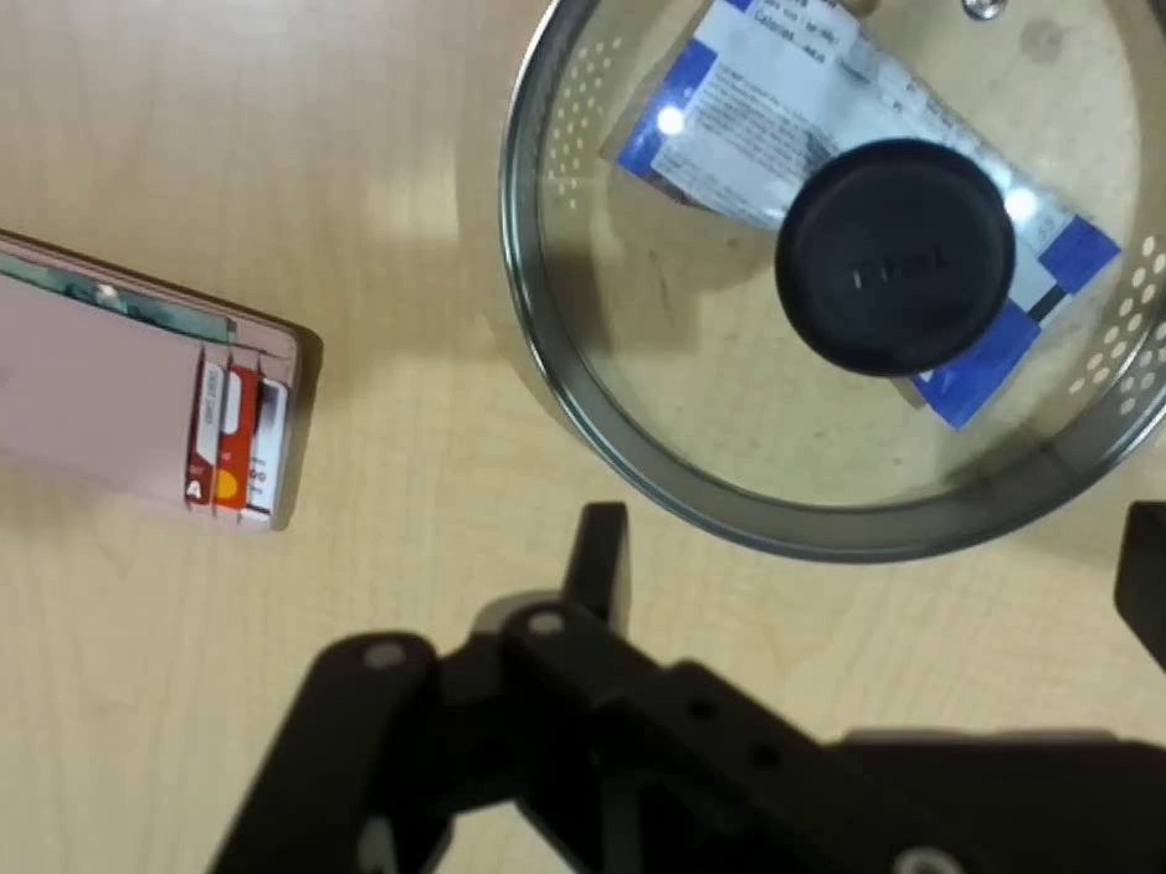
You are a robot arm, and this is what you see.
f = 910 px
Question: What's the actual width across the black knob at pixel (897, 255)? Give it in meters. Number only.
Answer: 0.053

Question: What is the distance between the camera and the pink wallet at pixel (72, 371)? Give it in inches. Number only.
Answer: 11.7

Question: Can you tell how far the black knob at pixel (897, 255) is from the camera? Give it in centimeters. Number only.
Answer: 20.3

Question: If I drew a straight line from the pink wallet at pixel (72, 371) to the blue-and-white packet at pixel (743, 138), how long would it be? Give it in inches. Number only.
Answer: 9.0

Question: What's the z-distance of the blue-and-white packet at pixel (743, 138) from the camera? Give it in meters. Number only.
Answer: 0.255

